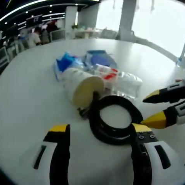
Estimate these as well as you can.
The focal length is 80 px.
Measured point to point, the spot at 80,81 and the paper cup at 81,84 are 0.5cm apart.
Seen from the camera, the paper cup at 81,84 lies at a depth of 12.3cm.
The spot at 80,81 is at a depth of 12.2cm.
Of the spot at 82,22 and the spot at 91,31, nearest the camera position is the spot at 91,31.
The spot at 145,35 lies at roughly 155.3cm from the camera.
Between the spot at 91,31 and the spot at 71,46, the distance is 285.6cm.
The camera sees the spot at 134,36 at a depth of 119.1cm.
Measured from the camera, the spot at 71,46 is 51.7cm away.
